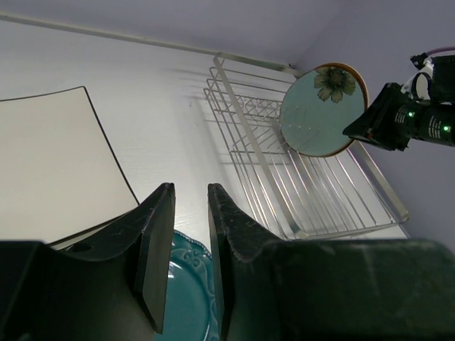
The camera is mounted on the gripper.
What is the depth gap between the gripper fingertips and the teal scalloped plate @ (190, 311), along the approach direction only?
Approximately 0.5 in.
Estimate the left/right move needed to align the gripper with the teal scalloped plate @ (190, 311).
0.4 in to the left, more or less.
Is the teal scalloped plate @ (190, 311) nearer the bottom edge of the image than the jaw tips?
Yes.
